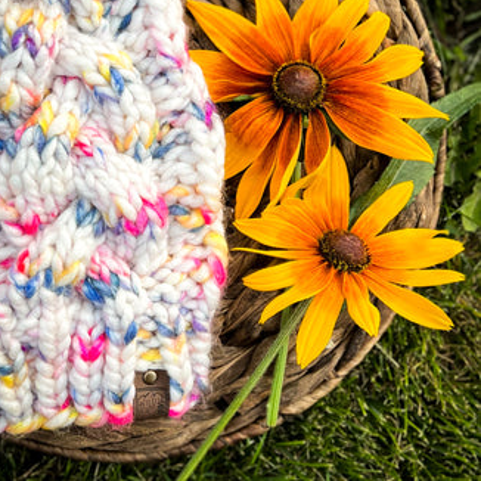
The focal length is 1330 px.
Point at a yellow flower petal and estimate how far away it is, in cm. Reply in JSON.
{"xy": [385, 99], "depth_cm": 58.7}
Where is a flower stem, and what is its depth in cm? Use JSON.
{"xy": [278, 376], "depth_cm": 58.0}
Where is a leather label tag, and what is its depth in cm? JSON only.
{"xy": [152, 394], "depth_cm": 59.6}
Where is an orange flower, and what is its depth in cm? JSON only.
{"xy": [306, 84], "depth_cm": 58.0}
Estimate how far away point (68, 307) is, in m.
0.552
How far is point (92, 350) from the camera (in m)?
0.554
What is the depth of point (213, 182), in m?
0.568
